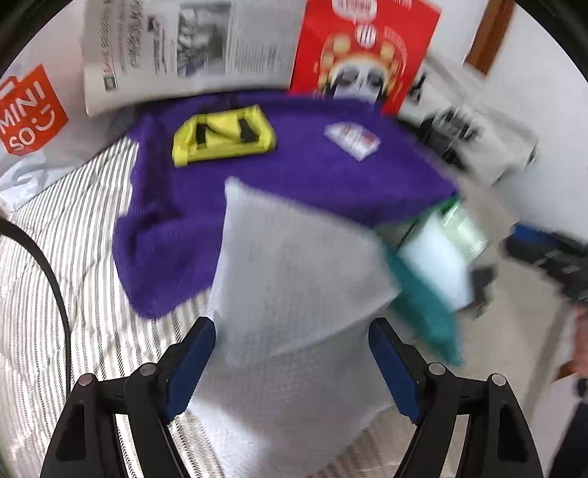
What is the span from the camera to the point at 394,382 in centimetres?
7.3

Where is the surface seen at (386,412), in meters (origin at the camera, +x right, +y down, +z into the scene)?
(0.067, 0.122, 0.128)

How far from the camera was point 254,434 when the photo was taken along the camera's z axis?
0.341 ft

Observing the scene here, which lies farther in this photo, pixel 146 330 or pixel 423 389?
pixel 146 330

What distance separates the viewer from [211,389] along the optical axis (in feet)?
0.362

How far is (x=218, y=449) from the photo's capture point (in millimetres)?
97

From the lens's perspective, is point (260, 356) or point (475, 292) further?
point (475, 292)

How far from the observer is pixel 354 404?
0.123 meters

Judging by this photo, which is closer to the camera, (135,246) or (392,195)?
(135,246)

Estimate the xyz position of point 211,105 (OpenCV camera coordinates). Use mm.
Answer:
(-97, -160, 240)

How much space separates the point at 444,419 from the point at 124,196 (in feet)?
0.893

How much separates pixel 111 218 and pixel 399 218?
0.918ft

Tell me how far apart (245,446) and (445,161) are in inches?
18.96

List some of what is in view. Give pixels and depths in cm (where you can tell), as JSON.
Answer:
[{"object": "small white sachet", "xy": [352, 138], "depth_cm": 30.3}, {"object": "white Miniso bag", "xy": [24, 116]}, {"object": "white cloth", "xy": [296, 291]}, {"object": "purple towel", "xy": [296, 182], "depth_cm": 23.0}, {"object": "yellow pouch", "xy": [222, 134], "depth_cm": 22.9}]

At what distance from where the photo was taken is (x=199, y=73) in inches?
8.68

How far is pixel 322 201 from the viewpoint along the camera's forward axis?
17.5 cm

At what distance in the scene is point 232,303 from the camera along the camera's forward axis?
112 mm

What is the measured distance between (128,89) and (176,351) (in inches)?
9.80
